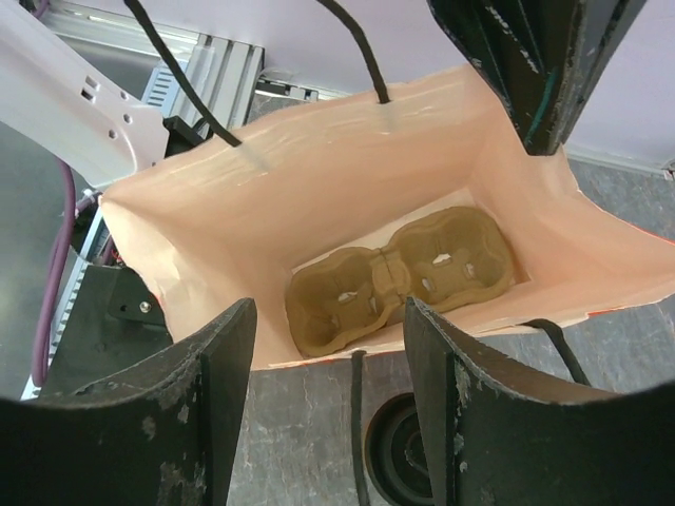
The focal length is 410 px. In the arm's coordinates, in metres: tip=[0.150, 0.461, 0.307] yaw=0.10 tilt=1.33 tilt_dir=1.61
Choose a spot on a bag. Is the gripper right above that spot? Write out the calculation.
Bag: pixel (216, 226)
Spot straight below the gripper: (271, 403)
Error right in the image ≈ -0.054 m
Error up in the image ≈ 0.086 m
Image right, in the arm's axes = (cos(yaw), sin(yaw)) = (cos(0.10), sin(0.10)) = (0.995, 0.100)
Image up, in the arm's axes = (-sin(yaw), cos(yaw)) = (-0.100, 0.995)
Move = error right × image right + error up × image up = -0.054 × (0.995, 0.100) + 0.086 × (-0.100, 0.995) = (-0.062, 0.080) m
New position = tip + move = (0.150, 0.461) + (-0.062, 0.080) = (0.088, 0.541) m
Length of the move = √((-0.062)² + 0.080²) = 0.101 m
Lined up (within 0.02 m)? 0.101 ≥ 0.02, so no
